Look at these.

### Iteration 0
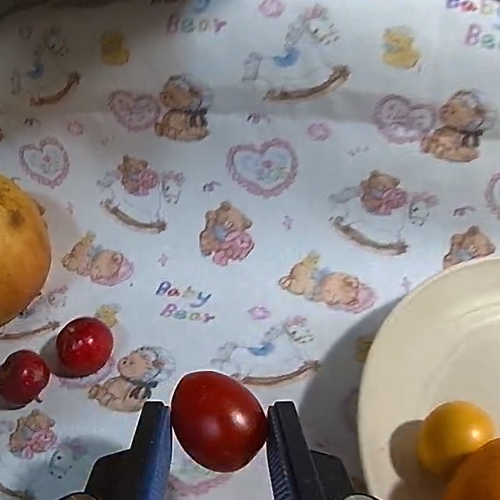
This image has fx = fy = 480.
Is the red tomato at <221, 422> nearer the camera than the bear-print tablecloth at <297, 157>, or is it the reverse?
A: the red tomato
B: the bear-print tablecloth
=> A

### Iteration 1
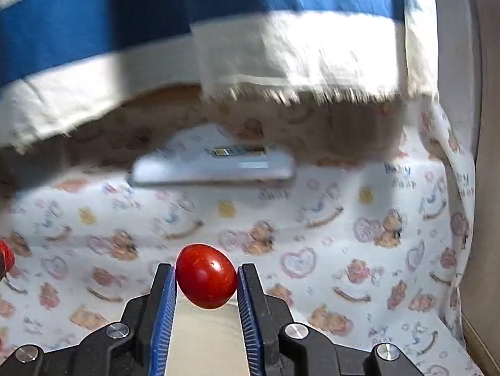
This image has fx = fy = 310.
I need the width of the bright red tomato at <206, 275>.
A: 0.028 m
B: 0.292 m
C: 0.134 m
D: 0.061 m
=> A
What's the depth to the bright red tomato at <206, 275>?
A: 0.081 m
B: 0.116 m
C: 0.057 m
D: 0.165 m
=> B
